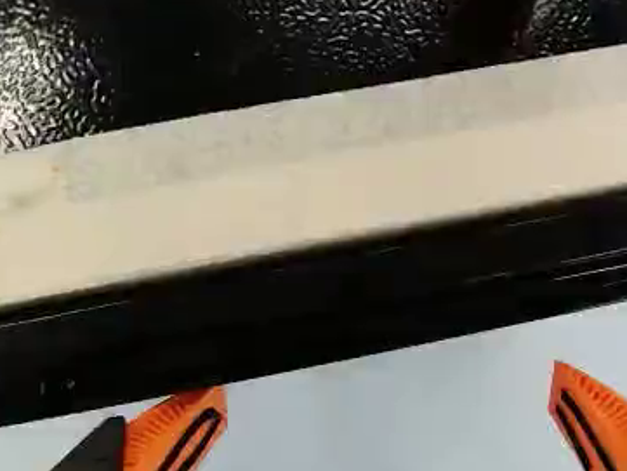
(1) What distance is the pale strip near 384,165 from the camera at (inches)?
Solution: 5.7 in.
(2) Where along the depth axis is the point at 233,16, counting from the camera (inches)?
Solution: 6.9 in.
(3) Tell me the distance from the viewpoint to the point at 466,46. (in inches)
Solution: 6.3 in.
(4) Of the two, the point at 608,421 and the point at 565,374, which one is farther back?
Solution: The point at 565,374.
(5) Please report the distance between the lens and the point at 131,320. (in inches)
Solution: 6.1 in.
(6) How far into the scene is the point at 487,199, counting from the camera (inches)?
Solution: 5.4 in.
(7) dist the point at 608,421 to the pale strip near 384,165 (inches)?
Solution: 4.5 in.
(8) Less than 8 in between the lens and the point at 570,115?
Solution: Yes.
